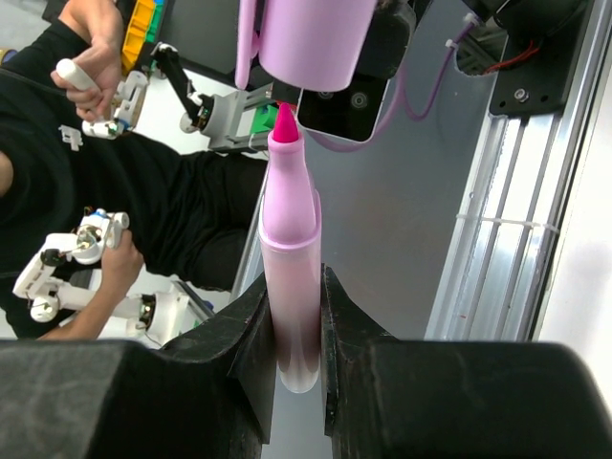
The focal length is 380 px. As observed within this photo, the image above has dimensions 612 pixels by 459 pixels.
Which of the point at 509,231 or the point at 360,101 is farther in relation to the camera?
the point at 509,231

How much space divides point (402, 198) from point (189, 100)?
0.69 metres

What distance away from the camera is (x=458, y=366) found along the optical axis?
0.03m

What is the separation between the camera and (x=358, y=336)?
82 mm

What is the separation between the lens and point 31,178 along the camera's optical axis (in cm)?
77.4

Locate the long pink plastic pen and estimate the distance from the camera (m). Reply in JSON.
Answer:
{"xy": [290, 220], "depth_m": 0.082}

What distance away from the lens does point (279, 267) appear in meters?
0.09

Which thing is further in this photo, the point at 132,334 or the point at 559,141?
the point at 132,334

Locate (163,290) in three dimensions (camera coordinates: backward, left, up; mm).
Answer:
(-1089, 436, -182)

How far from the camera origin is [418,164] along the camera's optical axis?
458 millimetres

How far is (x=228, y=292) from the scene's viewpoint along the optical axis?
973mm

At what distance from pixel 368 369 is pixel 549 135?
38.1 cm

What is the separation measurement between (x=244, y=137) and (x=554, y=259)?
729mm

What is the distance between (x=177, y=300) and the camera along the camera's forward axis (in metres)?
0.97

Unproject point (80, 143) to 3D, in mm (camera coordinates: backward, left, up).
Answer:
(-886, 553, 199)

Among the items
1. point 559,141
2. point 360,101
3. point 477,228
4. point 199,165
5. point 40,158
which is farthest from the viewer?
point 199,165

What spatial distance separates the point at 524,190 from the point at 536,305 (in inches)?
4.10

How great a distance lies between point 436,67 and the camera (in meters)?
0.47
